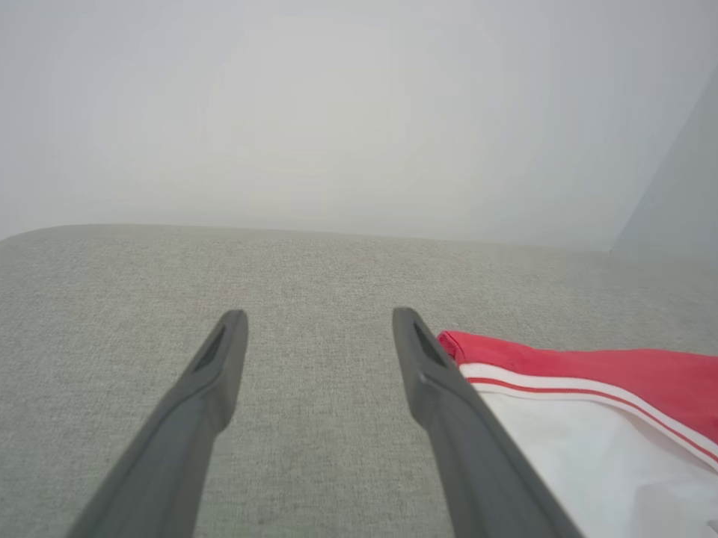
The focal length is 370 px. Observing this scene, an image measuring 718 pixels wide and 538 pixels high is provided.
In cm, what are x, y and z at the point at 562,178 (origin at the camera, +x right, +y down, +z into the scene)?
(35.8, -16.0, 66.9)

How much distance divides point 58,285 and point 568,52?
70.4 centimetres

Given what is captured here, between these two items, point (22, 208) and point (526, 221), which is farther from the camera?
point (526, 221)

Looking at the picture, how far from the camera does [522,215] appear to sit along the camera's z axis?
0.700m

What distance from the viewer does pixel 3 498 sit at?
0.157 metres

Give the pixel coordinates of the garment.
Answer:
(633, 404)

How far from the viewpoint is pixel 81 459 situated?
0.584 feet

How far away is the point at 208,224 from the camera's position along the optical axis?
59.9 cm

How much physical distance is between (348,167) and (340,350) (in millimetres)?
395

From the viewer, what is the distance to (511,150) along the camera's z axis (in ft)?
2.041

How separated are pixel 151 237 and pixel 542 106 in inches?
23.53

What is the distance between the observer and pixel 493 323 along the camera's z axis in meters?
0.310

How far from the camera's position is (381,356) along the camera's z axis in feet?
0.860

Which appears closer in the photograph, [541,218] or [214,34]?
[214,34]

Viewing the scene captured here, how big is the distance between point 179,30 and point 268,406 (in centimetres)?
48.8

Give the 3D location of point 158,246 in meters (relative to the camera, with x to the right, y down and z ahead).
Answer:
(-0.209, -0.024, 0.360)

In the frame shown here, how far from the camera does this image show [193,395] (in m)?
0.071

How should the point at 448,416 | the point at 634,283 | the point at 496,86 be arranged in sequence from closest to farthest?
the point at 448,416
the point at 634,283
the point at 496,86
